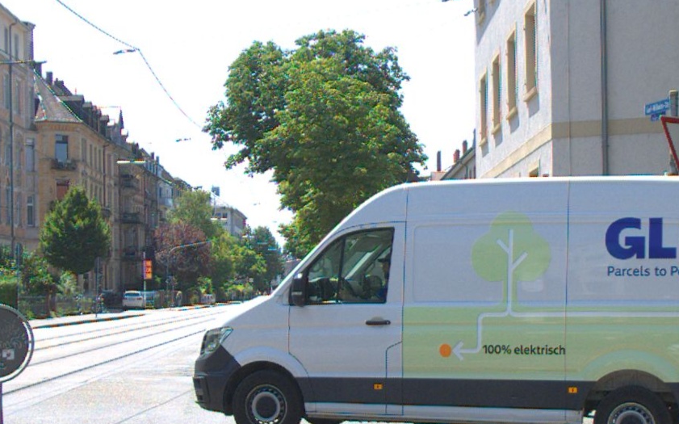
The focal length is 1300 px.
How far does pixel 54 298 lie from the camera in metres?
75.3

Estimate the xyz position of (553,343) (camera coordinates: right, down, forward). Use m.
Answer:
(2.00, 1.17, 12.11)

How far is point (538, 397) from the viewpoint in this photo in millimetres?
12134

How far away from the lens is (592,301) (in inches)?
474

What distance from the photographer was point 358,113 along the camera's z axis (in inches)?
2054

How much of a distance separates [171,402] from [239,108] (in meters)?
43.5

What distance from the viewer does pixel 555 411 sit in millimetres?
12075

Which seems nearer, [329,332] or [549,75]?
[329,332]

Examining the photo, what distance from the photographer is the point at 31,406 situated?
56.1ft

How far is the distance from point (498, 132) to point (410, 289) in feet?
59.9

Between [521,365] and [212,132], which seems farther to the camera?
[212,132]

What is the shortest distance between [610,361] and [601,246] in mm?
1015

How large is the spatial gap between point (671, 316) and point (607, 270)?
70cm

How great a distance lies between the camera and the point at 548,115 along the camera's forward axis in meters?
23.8

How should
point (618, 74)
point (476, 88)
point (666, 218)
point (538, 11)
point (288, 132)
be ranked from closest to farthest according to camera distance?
point (666, 218) → point (618, 74) → point (538, 11) → point (476, 88) → point (288, 132)

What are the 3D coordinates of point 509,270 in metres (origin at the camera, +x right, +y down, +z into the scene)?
(1.60, 0.53, 12.32)

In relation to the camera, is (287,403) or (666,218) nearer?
(666,218)

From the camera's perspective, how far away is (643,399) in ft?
38.5

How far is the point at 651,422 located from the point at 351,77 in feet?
168

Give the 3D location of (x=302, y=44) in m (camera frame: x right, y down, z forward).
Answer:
(-1.80, -7.72, 63.86)

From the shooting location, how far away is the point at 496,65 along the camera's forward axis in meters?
31.6

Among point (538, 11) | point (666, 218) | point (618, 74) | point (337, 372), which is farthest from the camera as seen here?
point (538, 11)

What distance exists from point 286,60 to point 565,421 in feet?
172
